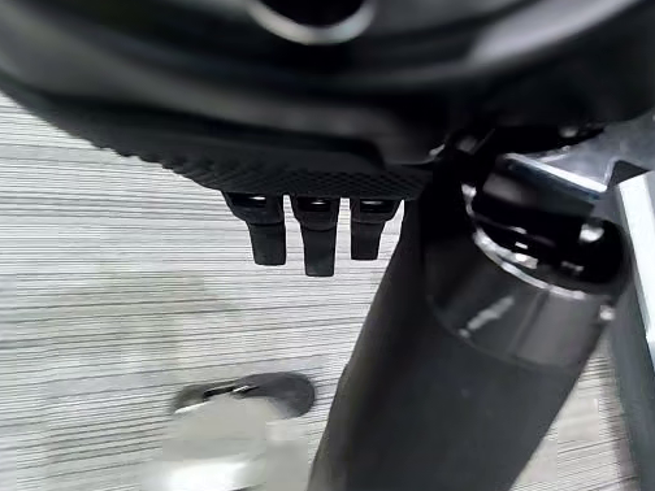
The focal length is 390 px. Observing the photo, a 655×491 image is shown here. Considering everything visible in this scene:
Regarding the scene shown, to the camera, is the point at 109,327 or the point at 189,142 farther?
the point at 109,327

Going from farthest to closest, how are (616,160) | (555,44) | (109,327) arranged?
(109,327) > (616,160) > (555,44)

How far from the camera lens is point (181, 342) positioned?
0.589m

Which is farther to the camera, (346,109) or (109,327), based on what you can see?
(109,327)

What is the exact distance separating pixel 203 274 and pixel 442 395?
571 millimetres

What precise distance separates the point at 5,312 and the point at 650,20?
2.305ft

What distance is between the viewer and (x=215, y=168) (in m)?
0.082

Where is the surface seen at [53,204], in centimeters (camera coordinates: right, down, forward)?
(-38.1, -5.6, 60.0)

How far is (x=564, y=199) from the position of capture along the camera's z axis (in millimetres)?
73

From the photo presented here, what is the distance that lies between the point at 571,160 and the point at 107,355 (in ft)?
2.070

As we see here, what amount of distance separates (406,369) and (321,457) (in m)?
0.060

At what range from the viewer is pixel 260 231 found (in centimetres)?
15.1

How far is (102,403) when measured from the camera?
55.6 cm

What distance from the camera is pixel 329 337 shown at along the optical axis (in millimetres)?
626

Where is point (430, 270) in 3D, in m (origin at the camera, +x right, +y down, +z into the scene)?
(0.022, 0.005, 0.080)

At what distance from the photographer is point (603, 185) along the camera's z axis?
0.071 m

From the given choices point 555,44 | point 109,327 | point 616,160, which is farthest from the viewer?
point 109,327

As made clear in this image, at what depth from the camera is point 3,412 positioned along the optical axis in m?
0.535

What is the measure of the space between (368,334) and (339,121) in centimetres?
5.7

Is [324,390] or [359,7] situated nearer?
[359,7]

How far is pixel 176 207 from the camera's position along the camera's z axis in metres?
0.628

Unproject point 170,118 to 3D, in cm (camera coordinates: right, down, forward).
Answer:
(-2.4, -2.0, 6.6)

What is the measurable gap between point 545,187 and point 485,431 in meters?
0.054
